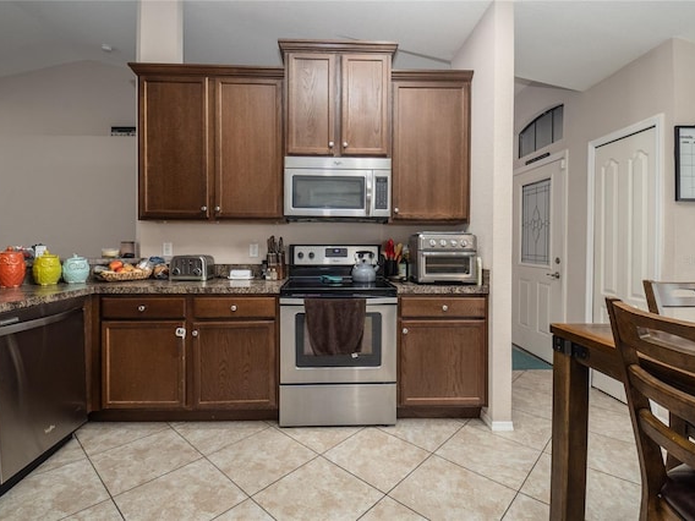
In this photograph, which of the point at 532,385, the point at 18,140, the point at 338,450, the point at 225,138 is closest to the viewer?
the point at 338,450

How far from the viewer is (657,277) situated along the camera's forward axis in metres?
2.51

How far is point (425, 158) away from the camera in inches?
101

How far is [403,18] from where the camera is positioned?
8.42ft

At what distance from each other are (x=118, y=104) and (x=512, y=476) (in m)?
5.62

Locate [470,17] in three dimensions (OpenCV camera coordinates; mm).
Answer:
(872, -1730, 2471)

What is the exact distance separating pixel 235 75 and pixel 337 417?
96.6 inches

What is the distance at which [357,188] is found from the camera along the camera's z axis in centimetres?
247

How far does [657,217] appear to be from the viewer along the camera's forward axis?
99.1 inches

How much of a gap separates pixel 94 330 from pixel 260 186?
1.41 metres

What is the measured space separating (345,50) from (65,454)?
120 inches

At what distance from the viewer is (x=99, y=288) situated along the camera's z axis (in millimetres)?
2088

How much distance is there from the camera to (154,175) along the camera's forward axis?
7.92ft

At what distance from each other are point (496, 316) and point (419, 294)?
1.70ft

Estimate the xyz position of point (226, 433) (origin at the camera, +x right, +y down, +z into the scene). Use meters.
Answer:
(-0.75, 1.07, 2.10)

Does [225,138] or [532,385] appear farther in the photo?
[532,385]

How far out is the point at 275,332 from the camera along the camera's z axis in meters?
2.18

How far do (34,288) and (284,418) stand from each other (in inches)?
69.1

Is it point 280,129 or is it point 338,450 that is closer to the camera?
point 338,450

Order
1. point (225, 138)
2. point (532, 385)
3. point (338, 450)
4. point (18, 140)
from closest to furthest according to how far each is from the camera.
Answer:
1. point (338, 450)
2. point (225, 138)
3. point (532, 385)
4. point (18, 140)

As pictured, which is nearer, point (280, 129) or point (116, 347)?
point (116, 347)

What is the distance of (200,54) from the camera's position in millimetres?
3377

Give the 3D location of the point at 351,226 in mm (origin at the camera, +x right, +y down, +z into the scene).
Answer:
(32, -279, 2854)
